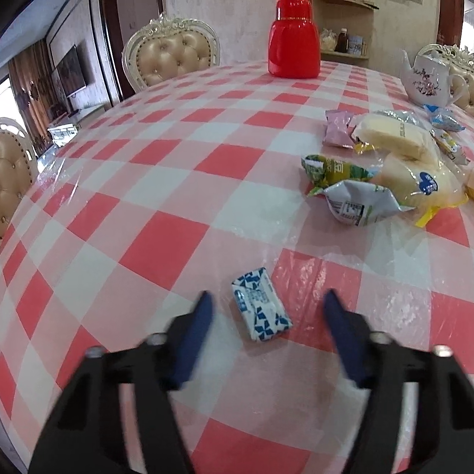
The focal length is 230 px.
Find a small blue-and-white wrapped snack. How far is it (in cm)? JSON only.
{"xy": [261, 309], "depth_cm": 11.0}
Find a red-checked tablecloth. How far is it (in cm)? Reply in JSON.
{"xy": [161, 241], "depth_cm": 15.7}
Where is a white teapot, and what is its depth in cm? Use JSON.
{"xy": [429, 78], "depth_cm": 32.1}
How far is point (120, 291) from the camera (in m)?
0.131
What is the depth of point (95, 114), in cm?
181.6
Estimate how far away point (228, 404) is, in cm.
9.2
